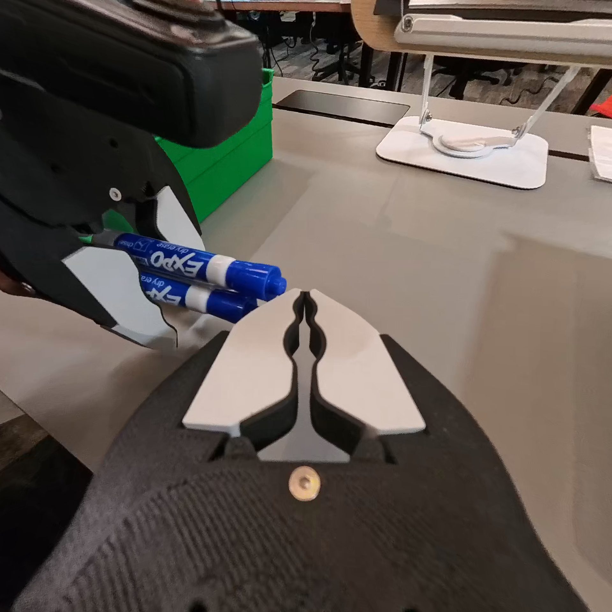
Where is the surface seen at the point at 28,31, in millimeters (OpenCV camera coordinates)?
(-66, -65, 61)

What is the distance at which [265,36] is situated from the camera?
1553 millimetres

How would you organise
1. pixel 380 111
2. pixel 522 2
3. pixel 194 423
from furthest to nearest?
pixel 380 111 → pixel 522 2 → pixel 194 423

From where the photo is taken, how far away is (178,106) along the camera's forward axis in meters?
0.07

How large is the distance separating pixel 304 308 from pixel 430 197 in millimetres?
292

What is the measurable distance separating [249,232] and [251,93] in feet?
0.74

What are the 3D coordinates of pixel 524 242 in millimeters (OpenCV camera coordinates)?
(235, -69, 277)

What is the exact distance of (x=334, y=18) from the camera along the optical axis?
1384 millimetres

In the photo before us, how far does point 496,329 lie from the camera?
0.715ft

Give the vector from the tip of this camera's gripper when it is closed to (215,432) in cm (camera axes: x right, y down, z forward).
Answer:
(-2.2, 3.8, -8.2)

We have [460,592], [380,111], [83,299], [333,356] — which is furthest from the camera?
[380,111]

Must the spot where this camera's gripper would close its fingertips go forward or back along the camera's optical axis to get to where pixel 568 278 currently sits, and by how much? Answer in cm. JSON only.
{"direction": "forward", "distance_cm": 10.1}

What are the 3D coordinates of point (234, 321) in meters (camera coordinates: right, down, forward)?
(-0.039, 0.008, 0.140)

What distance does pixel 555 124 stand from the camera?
43.2 centimetres

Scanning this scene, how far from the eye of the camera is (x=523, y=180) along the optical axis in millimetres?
335

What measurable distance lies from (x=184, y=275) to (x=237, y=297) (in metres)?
0.03

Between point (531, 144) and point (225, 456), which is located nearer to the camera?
point (225, 456)

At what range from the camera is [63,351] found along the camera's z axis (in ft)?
0.72

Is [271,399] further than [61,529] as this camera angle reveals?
No

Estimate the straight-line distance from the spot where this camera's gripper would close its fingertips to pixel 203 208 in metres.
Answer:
0.23

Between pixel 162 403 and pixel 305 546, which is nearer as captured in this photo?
pixel 305 546

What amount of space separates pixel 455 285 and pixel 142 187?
0.26 m

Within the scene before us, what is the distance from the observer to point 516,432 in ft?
0.57

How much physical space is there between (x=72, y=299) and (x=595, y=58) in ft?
1.45

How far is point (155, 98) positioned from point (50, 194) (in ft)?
0.23

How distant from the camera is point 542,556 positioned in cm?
4.5

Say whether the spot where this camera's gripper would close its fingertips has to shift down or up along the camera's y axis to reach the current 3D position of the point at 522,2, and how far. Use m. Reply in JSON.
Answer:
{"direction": "up", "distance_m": 0.263}
